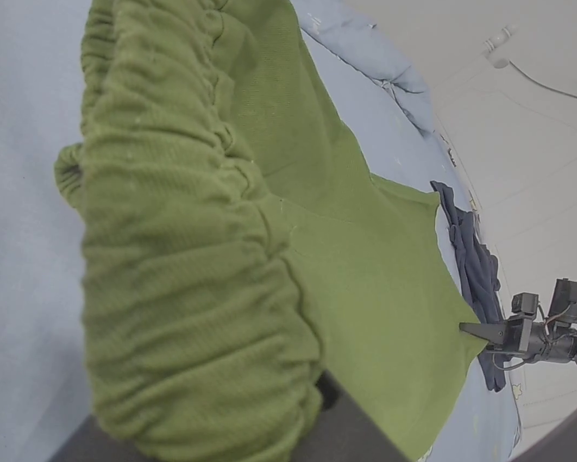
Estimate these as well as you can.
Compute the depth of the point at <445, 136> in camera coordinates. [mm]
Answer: About 1131 millimetres
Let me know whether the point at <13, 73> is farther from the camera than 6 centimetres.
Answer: Yes
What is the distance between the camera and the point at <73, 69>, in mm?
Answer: About 108 millimetres
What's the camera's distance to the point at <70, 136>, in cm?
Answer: About 10.3 centimetres
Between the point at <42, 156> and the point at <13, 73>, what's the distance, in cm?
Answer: About 5.4 centimetres
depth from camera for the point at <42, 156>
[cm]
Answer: About 9.0 centimetres
